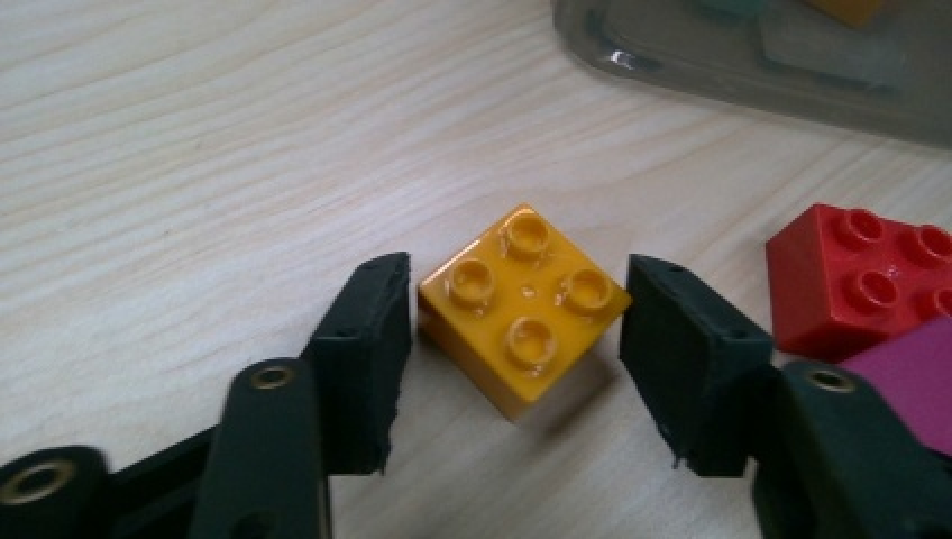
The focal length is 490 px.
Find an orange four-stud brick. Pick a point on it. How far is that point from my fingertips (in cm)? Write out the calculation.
Where the fingertips would meet: at (517, 302), depth: about 11.4 cm
Orange four-stud brick: at (522, 308), depth: about 8.6 cm
Forward = object depth - fingertip depth = 8.6 - 11.4 = -2.8 cm
Right of the fingertips: about -0.1 cm
Down from the fingertips: about -0.1 cm
Total distance = sqrt(forward^2 + right^2 + down^2) = sqrt((-2.8)^2 + (-0.1)^2 + (-0.1)^2) = 2.8 cm
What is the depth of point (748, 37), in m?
0.17
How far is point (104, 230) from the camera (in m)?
0.12
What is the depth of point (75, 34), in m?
0.14
